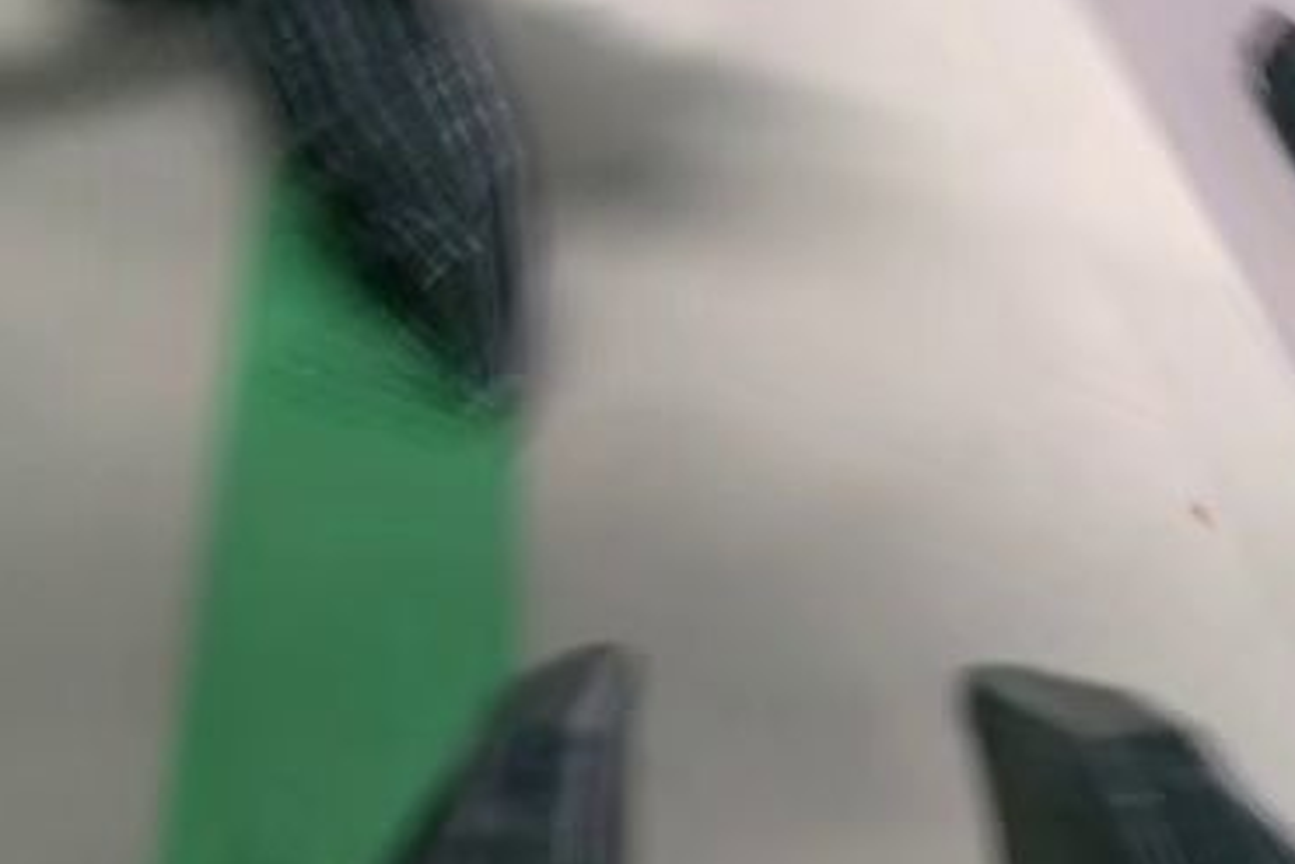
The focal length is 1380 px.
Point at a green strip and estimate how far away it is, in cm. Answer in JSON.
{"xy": [313, 627], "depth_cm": 15.4}
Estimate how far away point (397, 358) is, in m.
0.181
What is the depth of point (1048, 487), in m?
0.228
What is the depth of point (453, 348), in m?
0.176
